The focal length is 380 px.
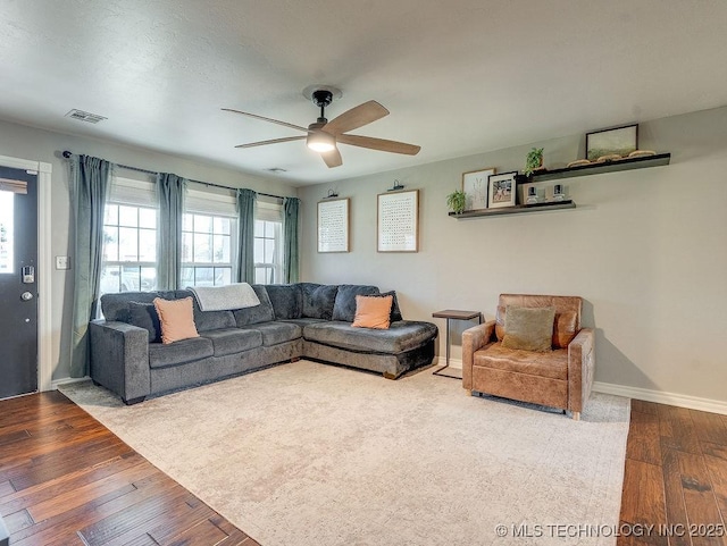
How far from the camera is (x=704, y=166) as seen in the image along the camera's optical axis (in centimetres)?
327

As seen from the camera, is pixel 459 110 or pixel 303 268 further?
pixel 303 268

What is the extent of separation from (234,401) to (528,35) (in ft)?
11.5

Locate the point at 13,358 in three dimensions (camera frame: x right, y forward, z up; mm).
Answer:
(-3256, 3562, -792)

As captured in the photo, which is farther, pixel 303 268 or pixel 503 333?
pixel 303 268

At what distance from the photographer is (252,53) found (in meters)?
2.39

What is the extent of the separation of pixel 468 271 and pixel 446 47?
2.74 m

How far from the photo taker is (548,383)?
3117 mm

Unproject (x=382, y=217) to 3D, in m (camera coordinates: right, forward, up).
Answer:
(0.26, 5.28, 0.77)

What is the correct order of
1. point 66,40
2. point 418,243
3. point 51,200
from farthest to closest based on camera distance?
point 418,243 > point 51,200 > point 66,40

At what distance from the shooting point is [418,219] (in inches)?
195

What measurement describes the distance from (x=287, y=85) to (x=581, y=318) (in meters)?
3.38

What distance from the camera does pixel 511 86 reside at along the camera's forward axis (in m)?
2.80

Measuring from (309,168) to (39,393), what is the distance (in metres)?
3.80

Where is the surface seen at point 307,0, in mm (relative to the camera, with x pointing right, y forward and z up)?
(-280, 1906, 1355)

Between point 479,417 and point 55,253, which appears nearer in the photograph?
point 479,417

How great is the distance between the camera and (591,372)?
348 centimetres

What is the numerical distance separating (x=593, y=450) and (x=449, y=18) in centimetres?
279

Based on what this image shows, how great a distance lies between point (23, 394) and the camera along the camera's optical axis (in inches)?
142

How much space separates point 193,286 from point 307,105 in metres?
2.76

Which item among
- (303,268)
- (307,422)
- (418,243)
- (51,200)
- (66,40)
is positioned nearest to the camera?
(66,40)

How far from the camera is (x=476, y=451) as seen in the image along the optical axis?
253cm

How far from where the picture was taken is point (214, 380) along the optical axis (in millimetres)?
4000
